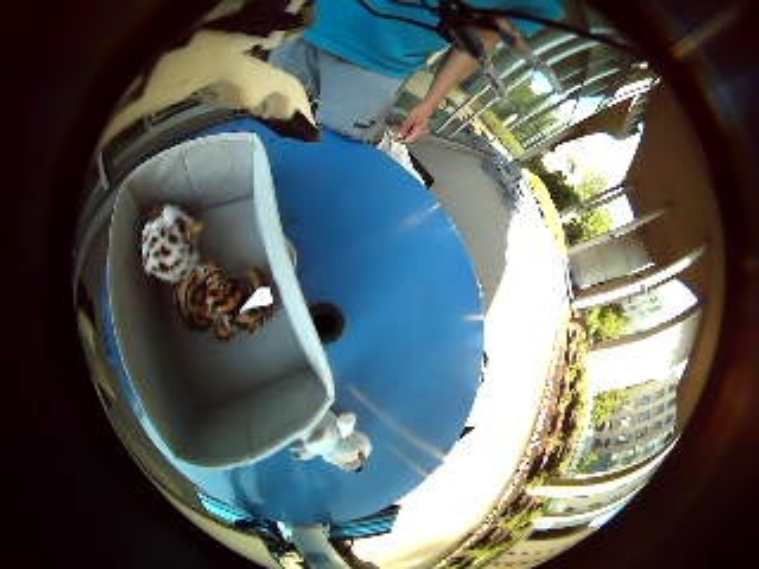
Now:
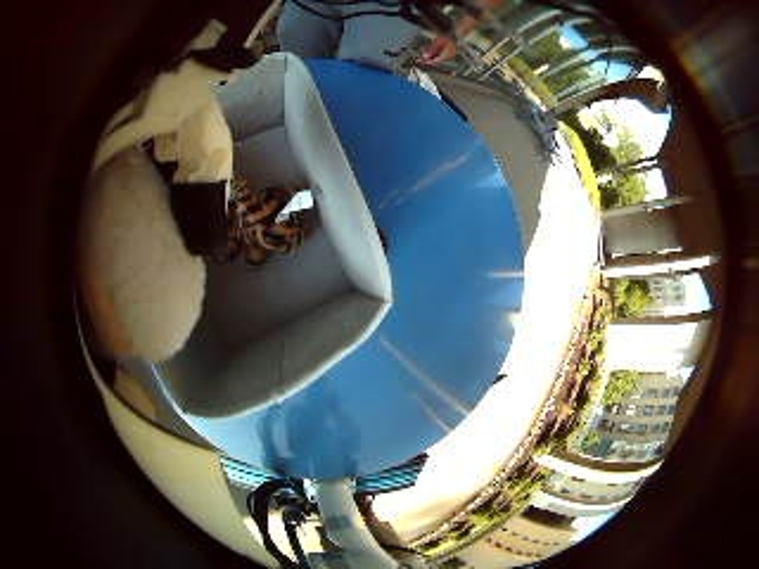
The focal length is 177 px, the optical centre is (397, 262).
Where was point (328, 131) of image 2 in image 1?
[280, 246]
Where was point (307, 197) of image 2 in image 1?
[266, 294]
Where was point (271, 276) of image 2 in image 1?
[237, 349]
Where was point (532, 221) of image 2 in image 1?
[498, 267]
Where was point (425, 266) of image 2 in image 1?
[381, 339]
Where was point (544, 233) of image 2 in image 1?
[510, 278]
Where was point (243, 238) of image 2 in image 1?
[212, 319]
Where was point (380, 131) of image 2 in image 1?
[344, 207]
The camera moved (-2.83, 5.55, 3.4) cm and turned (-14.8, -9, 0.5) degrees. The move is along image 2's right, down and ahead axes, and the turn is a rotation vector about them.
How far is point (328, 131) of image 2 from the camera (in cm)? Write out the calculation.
In image 1: (280, 246)
Lens distortion: too large to triangulate
Depth by eye ≈ 12.1 cm
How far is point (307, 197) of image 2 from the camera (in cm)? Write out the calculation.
In image 1: (266, 294)
Lens distortion: too large to triangulate
Depth by eye ≈ 16.5 cm
